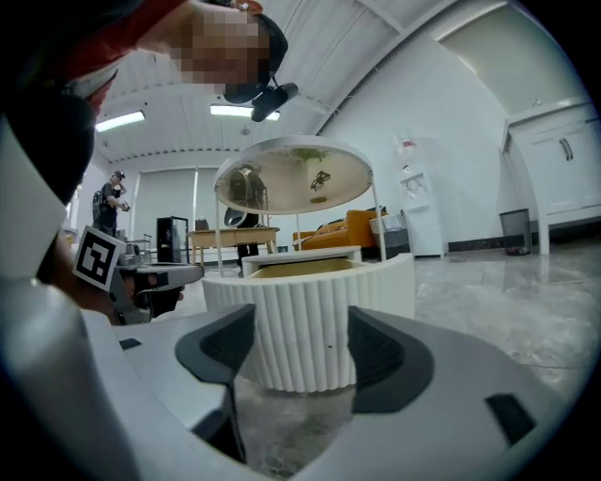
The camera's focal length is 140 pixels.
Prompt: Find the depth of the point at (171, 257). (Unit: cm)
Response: 230

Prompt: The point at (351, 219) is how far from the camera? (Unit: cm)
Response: 136

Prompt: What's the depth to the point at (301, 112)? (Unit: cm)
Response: 231

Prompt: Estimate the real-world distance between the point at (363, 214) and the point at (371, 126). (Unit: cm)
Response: 147

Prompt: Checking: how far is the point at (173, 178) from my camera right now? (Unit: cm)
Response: 286

